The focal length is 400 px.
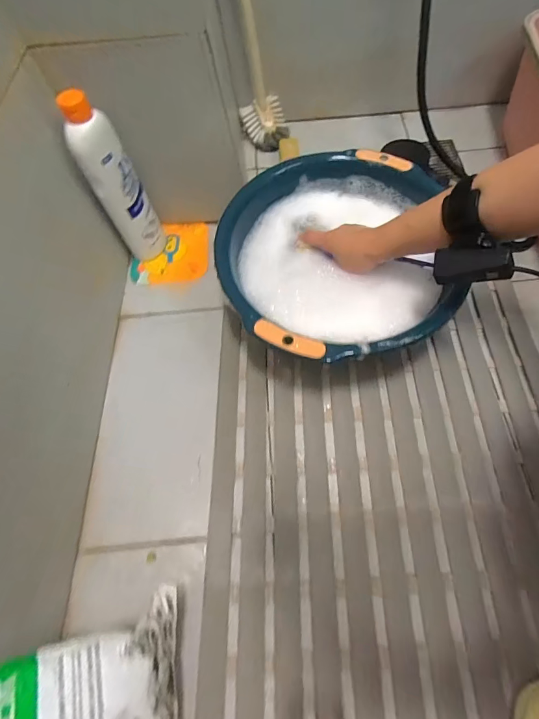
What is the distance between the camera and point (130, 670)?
37.8 centimetres

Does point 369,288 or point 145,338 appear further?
point 145,338

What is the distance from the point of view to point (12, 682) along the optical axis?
34.8cm

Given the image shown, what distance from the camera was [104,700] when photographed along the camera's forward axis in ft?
1.21

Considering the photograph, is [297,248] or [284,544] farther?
[297,248]

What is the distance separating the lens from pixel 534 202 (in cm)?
31.4

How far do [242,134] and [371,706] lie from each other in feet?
2.82

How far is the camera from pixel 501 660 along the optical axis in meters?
0.41

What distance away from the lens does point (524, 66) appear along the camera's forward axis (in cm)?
58.9

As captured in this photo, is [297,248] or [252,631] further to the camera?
[297,248]

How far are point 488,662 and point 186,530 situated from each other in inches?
13.20

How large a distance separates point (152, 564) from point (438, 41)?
0.93m

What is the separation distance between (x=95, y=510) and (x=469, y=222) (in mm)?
522

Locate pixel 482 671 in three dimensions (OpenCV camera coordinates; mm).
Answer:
(210, 296, 414)

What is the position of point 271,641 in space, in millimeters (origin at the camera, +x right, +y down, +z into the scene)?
(7, 275, 446)

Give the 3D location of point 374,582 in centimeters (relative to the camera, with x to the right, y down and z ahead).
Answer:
(11.6, 23.0, 45.4)

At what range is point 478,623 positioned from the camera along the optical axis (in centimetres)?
42.8

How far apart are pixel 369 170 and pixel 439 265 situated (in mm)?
262

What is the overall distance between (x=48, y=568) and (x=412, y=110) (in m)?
0.95

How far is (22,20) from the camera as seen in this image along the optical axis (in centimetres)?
41.3

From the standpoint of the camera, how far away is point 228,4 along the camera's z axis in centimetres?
56.1
